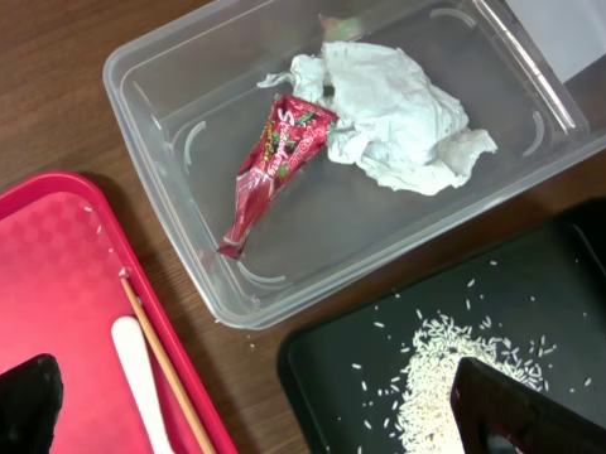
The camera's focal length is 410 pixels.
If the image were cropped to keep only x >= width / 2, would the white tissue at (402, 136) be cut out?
no

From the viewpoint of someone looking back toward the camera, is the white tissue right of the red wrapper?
no

